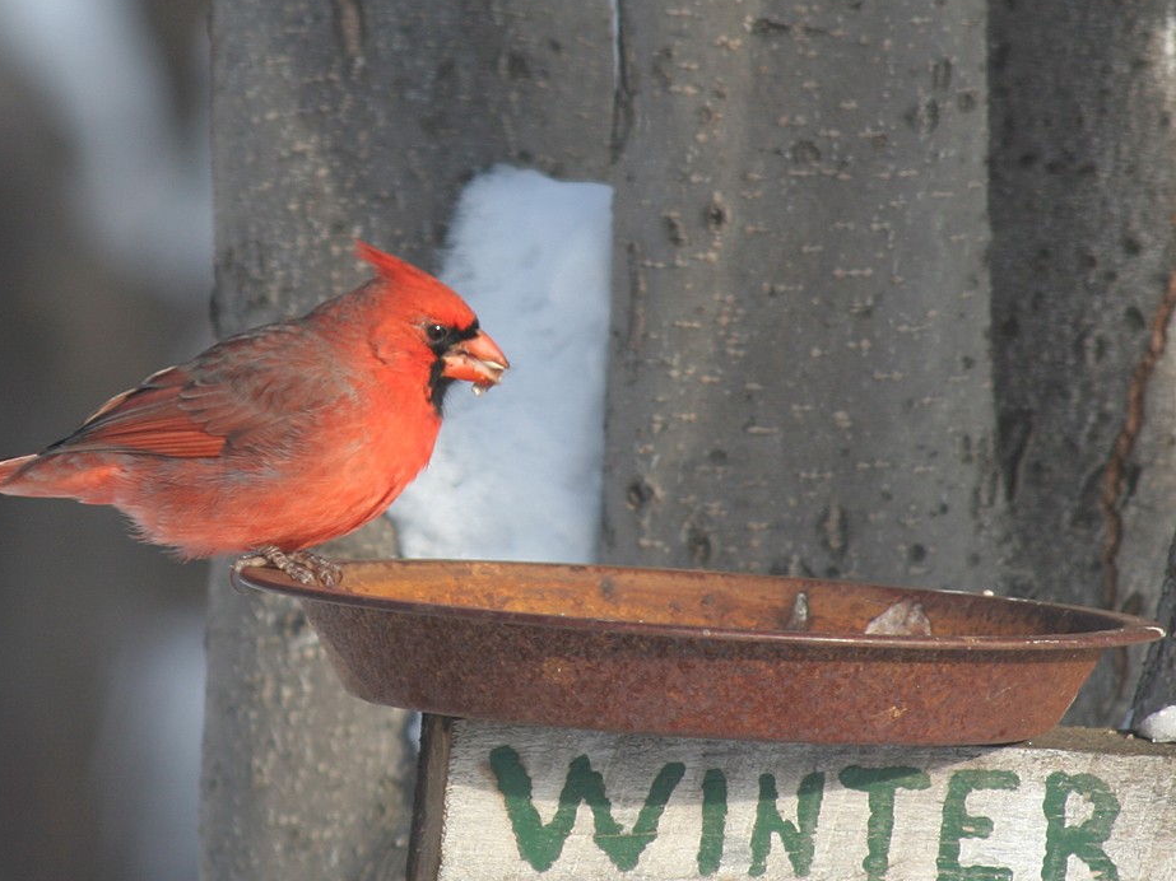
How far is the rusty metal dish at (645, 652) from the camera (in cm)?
636.3
